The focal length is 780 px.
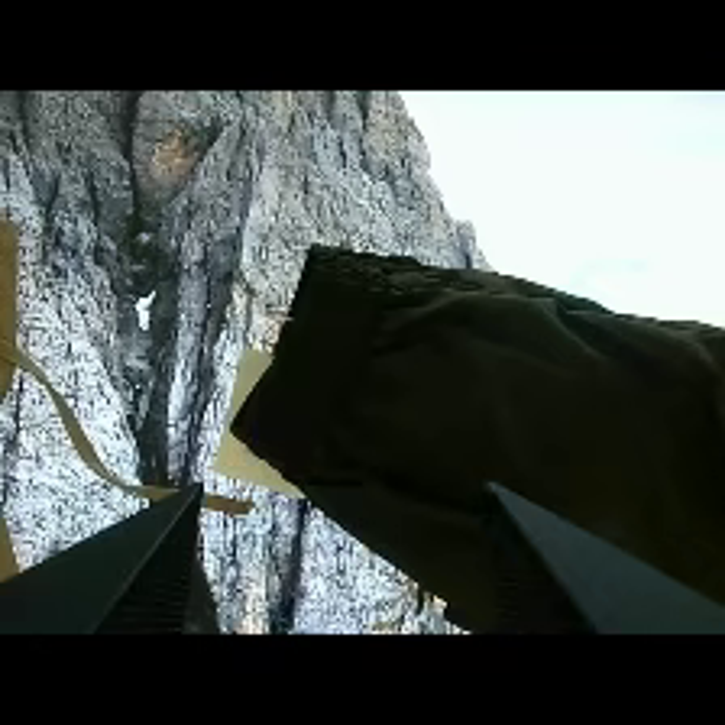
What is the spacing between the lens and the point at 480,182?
2.022 ft

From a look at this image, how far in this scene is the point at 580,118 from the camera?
637 mm

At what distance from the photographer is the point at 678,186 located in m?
0.620

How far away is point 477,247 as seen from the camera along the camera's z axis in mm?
600

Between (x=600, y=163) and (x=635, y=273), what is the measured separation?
3.89 inches

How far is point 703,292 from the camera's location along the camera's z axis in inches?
23.31

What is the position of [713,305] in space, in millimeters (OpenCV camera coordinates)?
(285, -53, 589)

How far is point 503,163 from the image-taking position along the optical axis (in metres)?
0.622

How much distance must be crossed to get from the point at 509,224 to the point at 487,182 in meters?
0.040

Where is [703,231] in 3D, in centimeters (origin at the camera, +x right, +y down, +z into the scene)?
(28.6, -11.3, 60.8)

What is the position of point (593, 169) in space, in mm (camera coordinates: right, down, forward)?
(206, -165, 624)

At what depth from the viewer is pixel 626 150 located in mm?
630

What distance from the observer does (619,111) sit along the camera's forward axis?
640mm

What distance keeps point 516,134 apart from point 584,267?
125 millimetres

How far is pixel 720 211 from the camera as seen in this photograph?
2.011 ft
